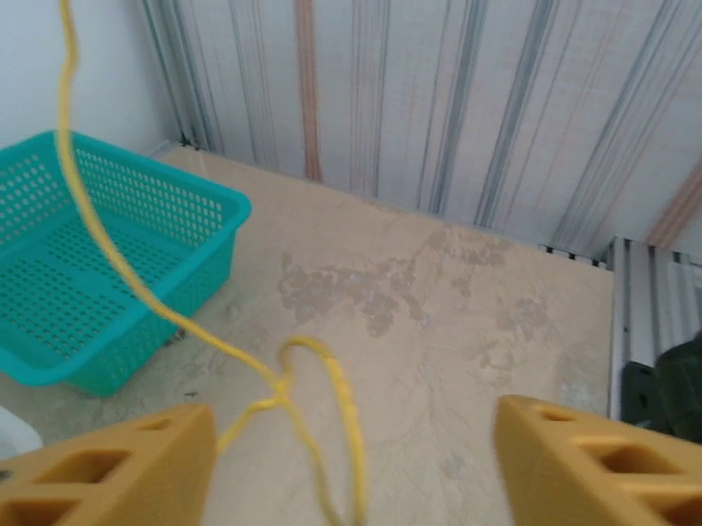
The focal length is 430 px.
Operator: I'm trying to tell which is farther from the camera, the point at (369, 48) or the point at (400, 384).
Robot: point at (369, 48)
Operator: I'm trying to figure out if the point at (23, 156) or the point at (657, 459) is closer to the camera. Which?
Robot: point at (657, 459)
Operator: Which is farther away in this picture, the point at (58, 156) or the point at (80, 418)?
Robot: point at (58, 156)
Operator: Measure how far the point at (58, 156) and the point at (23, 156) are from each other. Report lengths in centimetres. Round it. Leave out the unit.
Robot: 4
